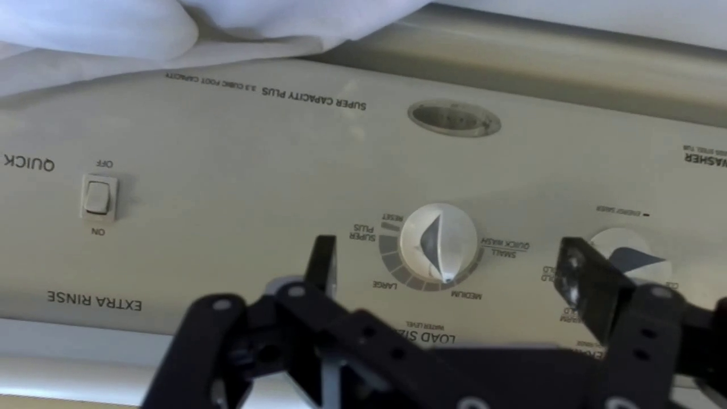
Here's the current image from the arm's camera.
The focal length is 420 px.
1. farther from camera: the rocker switch seen at (99, 197) than the surface at (485, 363)? True or false?
True
2. How far does the surface at (485, 53) lie from the point of view of this shot? Measure in millimeters.
232 millimeters
3. Taking depth into account, what's the distance between the surface at (329, 74) and the rocker switch seen at (99, 197)? Measure in millimeters.
128 millimeters
